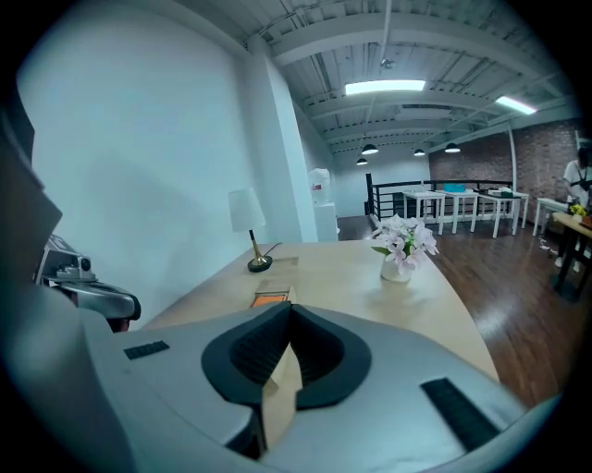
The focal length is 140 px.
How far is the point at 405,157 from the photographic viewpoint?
12.603 feet

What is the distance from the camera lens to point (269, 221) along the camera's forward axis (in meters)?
1.235

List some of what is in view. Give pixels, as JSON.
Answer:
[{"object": "packet", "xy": [269, 299]}]

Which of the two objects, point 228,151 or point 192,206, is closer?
point 192,206

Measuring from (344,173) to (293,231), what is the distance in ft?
15.537

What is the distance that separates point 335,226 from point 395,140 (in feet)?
15.433

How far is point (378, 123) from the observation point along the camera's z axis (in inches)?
121.70

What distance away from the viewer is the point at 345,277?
1.577ft

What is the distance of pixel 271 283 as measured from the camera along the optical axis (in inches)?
16.46

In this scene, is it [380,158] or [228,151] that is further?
[380,158]

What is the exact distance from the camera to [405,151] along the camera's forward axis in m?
3.772

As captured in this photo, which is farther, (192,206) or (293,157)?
(293,157)

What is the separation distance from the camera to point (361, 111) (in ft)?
8.535

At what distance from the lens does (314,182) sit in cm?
169.4

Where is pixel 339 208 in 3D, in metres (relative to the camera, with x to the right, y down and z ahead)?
(1.759, -1.028, 5.244)

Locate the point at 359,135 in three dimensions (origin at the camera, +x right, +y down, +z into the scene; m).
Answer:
(2.048, -3.157, 3.650)

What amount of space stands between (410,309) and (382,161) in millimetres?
5641

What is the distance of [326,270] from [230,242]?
597mm
